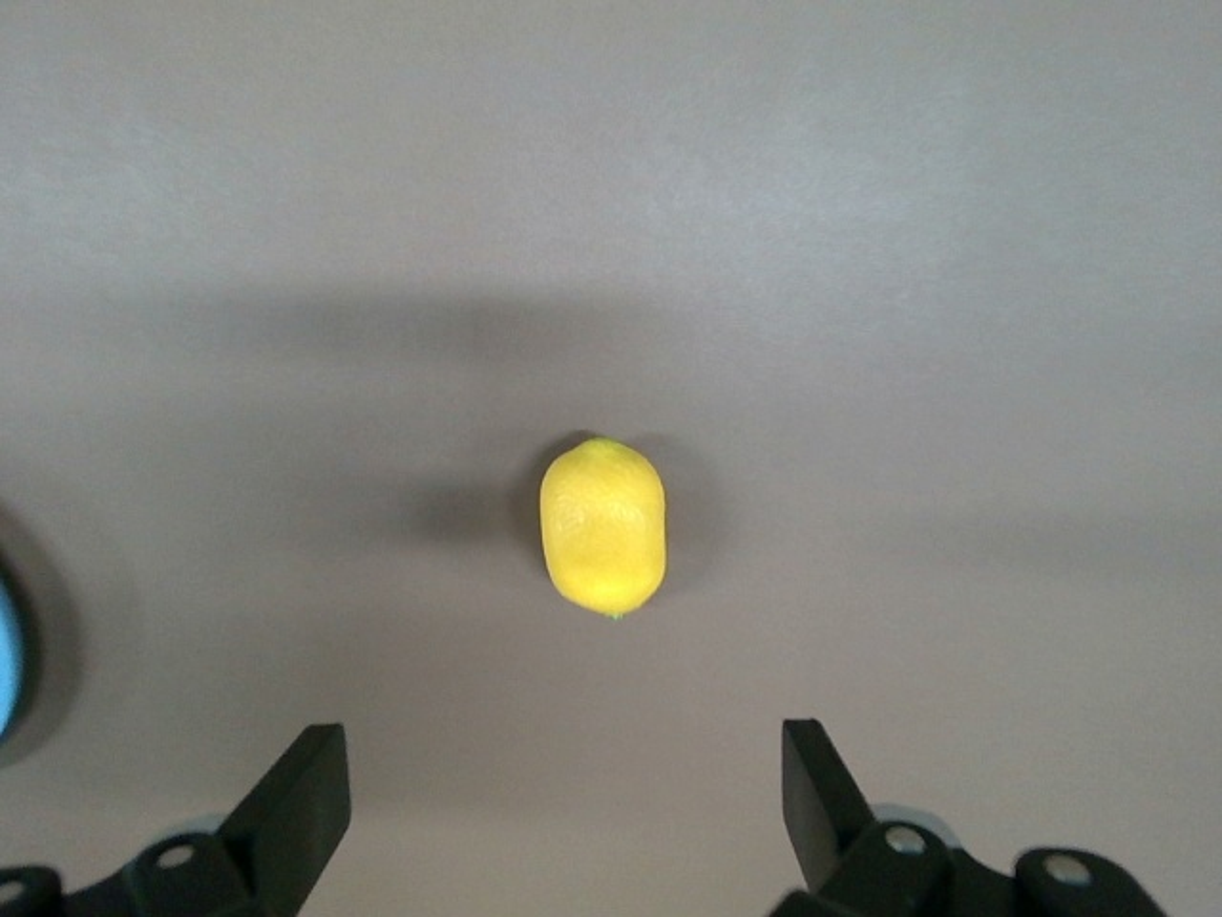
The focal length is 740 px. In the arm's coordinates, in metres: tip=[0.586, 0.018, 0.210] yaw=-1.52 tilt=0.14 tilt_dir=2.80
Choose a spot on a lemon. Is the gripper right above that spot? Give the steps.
Lemon: pixel (600, 495)
Where the gripper would land: (607, 508)
Gap right in the image ≈ -0.003 m
Gap up in the image ≈ 0.004 m
Image right, in the arm's axes = (cos(yaw), sin(yaw)) = (cos(-1.52), sin(-1.52)) = (0.051, -0.999)
Image up, in the arm's axes = (-sin(yaw), cos(yaw)) = (0.999, 0.051)
Move = gap right * image right + gap up * image up = -0.003 * (0.051, -0.999) + 0.004 * (0.999, 0.051) = (0.004, 0.003) m
Goal = tip + move = (0.586, 0.018) + (0.004, 0.003) = (0.590, 0.021) m
Length of the move = sqrt(0.004^2 + 0.003^2) = 0.005 m
Lined up (within 0.02 m)? 0.005 < 0.02, so yes
